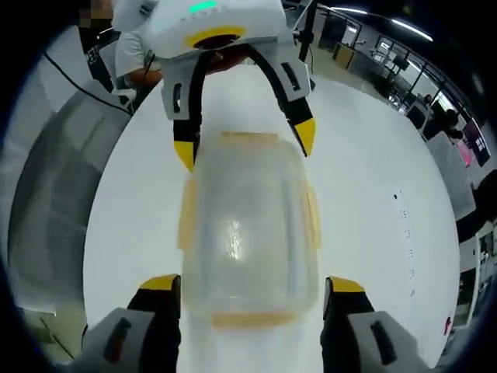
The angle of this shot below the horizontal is 61°.
